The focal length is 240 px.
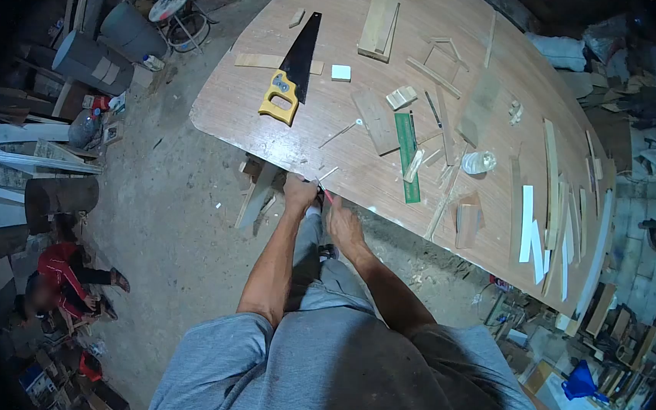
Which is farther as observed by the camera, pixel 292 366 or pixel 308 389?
pixel 292 366

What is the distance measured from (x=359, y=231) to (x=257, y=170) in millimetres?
603

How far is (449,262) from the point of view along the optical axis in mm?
1422

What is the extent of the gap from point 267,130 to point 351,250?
0.38 m

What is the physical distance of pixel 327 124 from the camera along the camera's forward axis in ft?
1.96

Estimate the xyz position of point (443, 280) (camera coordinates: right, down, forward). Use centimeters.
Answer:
(80.3, 51.9, 143.7)

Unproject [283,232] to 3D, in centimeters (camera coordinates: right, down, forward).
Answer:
(-8.6, 5.2, 44.2)

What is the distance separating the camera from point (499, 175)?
644 mm

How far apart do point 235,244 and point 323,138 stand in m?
1.01

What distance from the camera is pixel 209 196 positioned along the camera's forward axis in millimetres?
1332

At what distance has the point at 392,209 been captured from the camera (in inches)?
24.15

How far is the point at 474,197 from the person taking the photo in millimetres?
631

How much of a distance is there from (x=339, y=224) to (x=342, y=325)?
246mm

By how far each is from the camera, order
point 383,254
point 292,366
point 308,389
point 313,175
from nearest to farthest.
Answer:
point 308,389 → point 292,366 → point 313,175 → point 383,254

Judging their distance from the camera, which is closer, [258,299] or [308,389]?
[308,389]

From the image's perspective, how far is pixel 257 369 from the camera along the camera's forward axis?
0.23 m

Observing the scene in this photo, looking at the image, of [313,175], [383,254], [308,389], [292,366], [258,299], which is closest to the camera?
[308,389]

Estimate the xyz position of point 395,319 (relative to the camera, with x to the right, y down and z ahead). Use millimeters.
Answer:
(116, 198, 361)

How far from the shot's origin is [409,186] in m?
0.61

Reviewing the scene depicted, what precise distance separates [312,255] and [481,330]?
69.8 cm

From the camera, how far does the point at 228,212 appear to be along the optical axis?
1.33 meters

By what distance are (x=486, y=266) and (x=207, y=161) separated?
1538mm
